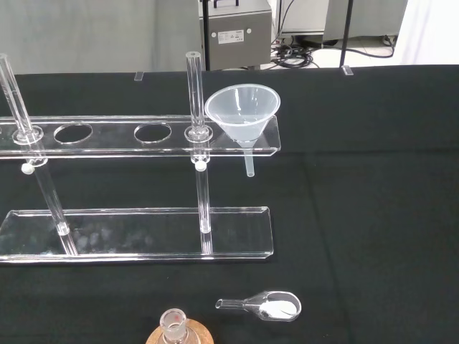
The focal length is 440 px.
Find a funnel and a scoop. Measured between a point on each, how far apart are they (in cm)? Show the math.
Funnel: pixel (242, 115), depth ≈ 55.3 cm
Scoop: pixel (267, 307), depth ≈ 54.8 cm
Offset in the image plane ≈ 24.4 cm
Depth offset = 55.3 − 54.8 = 0.5 cm
Distance = √(offset in the image plane² + depth offset²) = √(24.4² + 0.5²) = 24.4 cm
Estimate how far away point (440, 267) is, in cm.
61.3
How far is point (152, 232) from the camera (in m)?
0.659
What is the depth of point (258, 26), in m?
2.037
